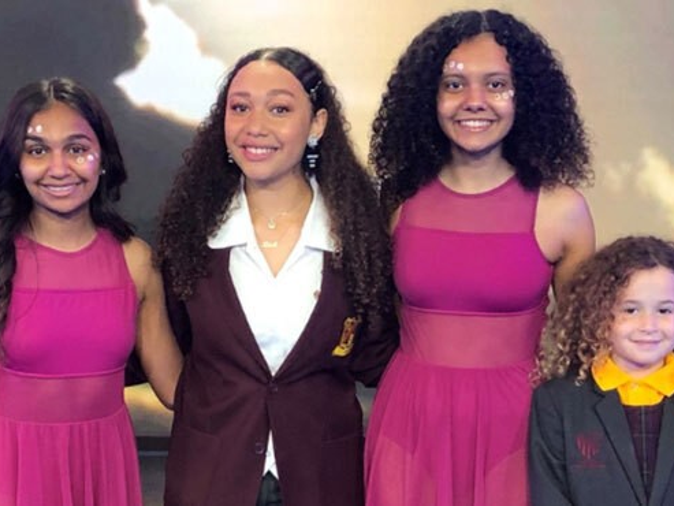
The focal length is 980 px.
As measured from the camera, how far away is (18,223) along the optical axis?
6.05 ft

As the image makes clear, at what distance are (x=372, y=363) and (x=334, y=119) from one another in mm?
486

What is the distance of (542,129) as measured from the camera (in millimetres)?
1930

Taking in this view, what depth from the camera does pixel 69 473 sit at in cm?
179

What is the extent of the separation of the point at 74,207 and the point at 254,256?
35 cm

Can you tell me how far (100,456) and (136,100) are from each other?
6.82ft

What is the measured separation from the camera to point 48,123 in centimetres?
183

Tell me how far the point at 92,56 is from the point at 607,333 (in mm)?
2502

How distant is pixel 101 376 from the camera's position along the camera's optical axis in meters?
1.83

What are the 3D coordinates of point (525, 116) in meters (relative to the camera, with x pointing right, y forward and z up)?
(0.37, 1.94, 0.27)

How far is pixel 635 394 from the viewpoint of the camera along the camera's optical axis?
1733 mm

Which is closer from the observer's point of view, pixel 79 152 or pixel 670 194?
pixel 79 152

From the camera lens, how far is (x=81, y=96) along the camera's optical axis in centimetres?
186

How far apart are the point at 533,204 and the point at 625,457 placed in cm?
49

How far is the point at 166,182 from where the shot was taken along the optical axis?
3687 mm

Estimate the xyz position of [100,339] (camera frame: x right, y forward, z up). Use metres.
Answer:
(-0.43, 1.80, -0.16)

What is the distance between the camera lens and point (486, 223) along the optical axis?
1847 millimetres

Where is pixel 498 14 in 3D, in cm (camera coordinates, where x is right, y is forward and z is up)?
(32, 193, 47)

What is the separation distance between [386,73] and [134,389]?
1.55 m

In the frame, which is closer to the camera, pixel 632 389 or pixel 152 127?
pixel 632 389

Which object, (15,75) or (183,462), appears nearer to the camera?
(183,462)
